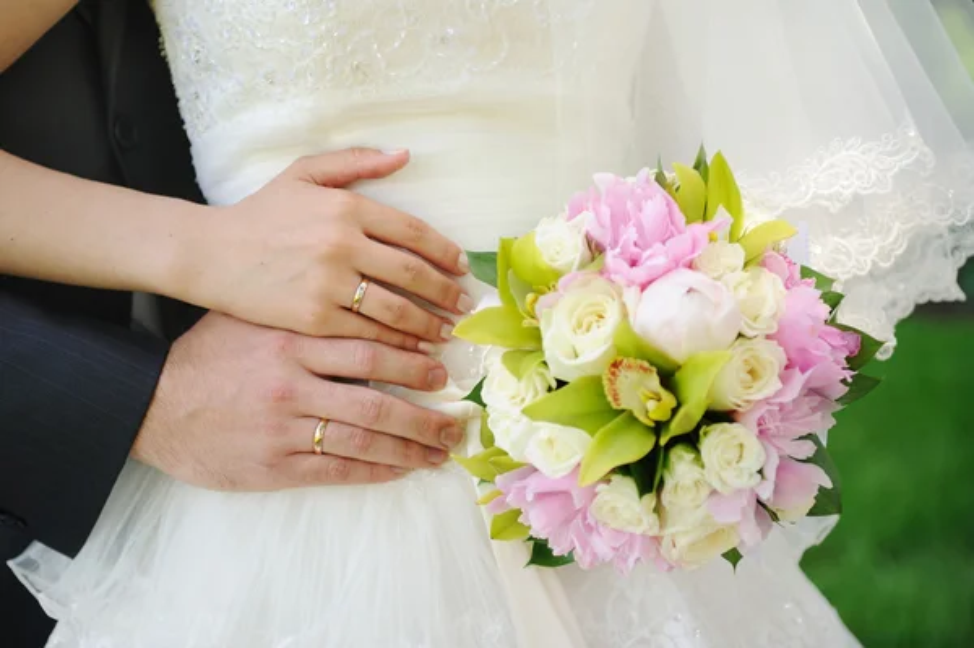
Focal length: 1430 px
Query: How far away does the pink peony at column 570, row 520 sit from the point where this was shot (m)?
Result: It's 0.838 m away.
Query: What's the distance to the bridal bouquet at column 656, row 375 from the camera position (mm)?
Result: Around 784 mm.
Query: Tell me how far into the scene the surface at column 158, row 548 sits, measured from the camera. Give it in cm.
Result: Its depth is about 97.4 cm.
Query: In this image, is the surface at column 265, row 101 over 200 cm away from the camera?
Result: Nope
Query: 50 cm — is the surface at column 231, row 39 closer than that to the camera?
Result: Nope
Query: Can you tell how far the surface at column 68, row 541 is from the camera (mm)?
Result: Approximately 981 mm.
